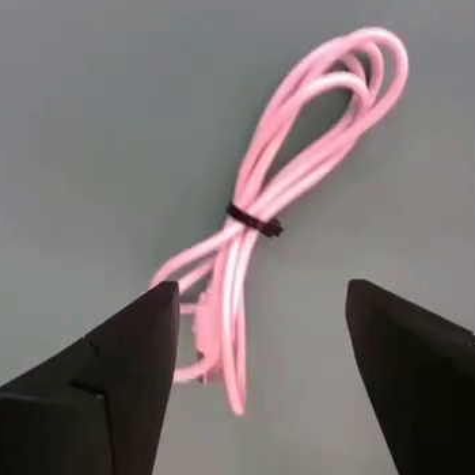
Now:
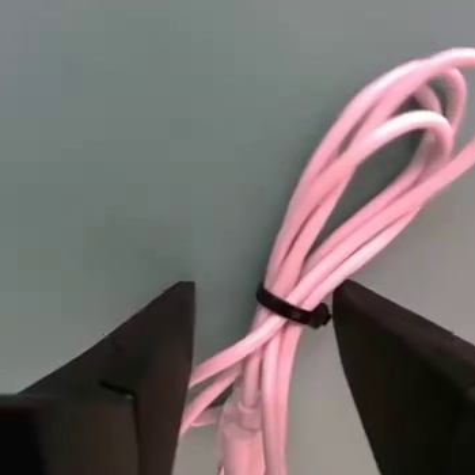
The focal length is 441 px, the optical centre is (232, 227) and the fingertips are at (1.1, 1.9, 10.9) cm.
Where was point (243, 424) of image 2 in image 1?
[209, 302]
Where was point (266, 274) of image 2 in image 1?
[235, 186]
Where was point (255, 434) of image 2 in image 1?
[217, 308]
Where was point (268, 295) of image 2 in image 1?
[233, 207]
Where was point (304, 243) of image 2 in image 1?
[261, 169]
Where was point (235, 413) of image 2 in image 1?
[205, 296]
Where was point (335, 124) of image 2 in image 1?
[285, 79]
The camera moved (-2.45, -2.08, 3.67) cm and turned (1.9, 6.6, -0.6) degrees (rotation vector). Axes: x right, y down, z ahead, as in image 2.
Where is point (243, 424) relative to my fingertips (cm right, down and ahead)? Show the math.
Match in image 1: (209, 302)
Lens distortion: small
Corrected for the turn = (209, 302) rotated by (-1.9, -6.6, 0.6) degrees = (156, 318)
Parallax in y = 318 - 424 = -106 px
Pixels from centre = 318 - 227 = 91 px
Depth = (focal length * move down - pixels from centre * move ahead) / parallax = (441 * (-2.08) - 91 * 3.67) / (-106) = (-917.28 - 333.97) / (-106) = -1251.25 / (-106) = 11.8 cm
Right of the camera = (x - centre x) * depth / focal length = (243 - 232) * 11.8 / 441 = 0.3 cm
Down from the camera = (y - centre y) * depth / focal length = (424 - 227) * 11.8 / 441 = 5.3 cm
From the fingertips = (right, down, depth) - fingertips = (0.3, 5.3, 11.8) - (1.1, 1.9, 10.9) = (-0.8, 3.4, 0.9) cm
Between the fingers? no
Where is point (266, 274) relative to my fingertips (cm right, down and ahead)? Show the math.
Match in image 1: (235, 186)
Lens distortion: small
Corrected for the turn = (235, 186) rotated by (-1.9, -6.6, 0.6) degrees = (184, 200)
Parallax in x = 184 - 266 = -82 px
Pixels from centre = 184 - 232 = -48 px
Depth = (focal length * move right - pixels from centre * move ahead) / parallax = (441 * (-2.45) - (-48) * 3.67) / (-82) = (-1080.45 - (-176.16)) / (-82) = -904.29 / (-82) = 11.0 cm
Right of the camera = (x - centre x) * depth / focal length = (266 - 232) * 11.0 / 441 = 0.8 cm
Down from the camera = (y - centre y) * depth / focal length = (274 - 227) * 11.0 / 441 = 1.2 cm
From the fingertips = (right, down, depth) - fingertips = (0.8, 1.2, 11.0) - (1.1, 1.9, 10.9) = (-0.3, -0.7, 0.1) cm
Between the fingers? yes
